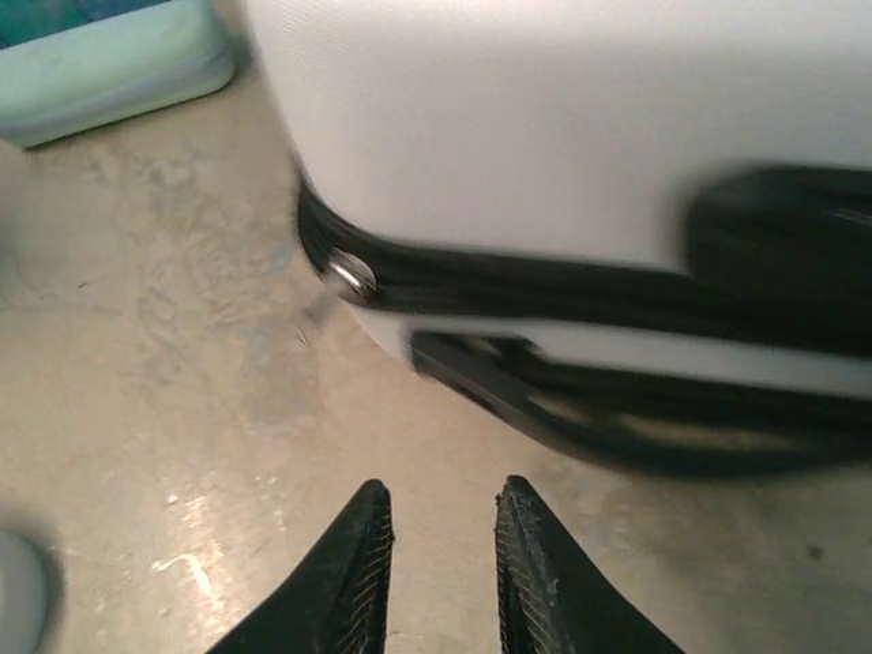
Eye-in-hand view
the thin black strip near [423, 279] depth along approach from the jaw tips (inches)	3.6
